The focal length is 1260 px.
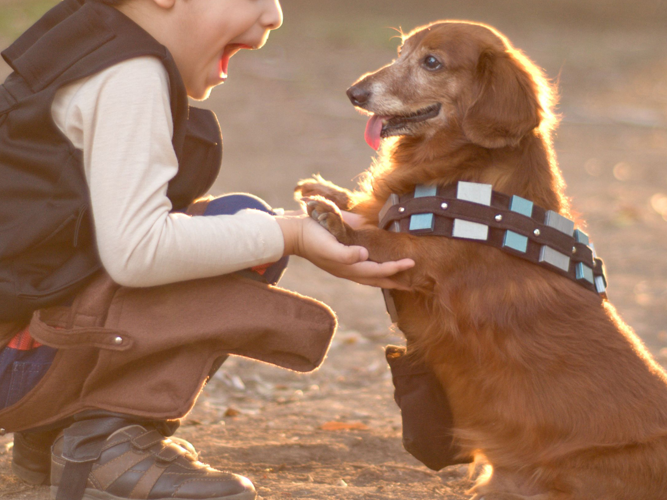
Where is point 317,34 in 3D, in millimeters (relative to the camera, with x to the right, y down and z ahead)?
(-170, -2228, 12929)

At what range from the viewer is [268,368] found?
499 cm

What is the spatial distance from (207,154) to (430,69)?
67cm

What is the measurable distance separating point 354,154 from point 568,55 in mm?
4848

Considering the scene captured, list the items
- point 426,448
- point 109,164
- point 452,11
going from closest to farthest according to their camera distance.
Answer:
point 109,164, point 426,448, point 452,11

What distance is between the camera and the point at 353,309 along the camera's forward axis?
579 centimetres

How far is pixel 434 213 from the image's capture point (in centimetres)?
320

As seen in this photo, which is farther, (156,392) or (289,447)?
(289,447)

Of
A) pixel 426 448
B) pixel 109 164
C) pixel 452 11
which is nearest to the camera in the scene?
pixel 109 164

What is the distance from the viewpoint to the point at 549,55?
39.9ft

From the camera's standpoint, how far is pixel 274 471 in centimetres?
369

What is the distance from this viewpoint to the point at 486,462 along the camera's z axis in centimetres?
343

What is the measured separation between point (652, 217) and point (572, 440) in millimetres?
4334

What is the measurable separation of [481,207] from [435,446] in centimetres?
73

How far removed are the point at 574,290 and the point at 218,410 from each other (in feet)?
5.16

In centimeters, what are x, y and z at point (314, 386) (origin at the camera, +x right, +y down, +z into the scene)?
(-7, 51, 478)

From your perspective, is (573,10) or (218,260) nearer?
(218,260)

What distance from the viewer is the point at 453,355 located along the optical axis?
10.8ft

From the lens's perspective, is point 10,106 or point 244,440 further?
point 244,440

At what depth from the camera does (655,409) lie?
10.6ft

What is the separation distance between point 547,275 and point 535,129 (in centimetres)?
41

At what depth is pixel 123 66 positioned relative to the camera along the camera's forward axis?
2.95m

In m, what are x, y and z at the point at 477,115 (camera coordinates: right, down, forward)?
(0.38, -0.35, 3.29)
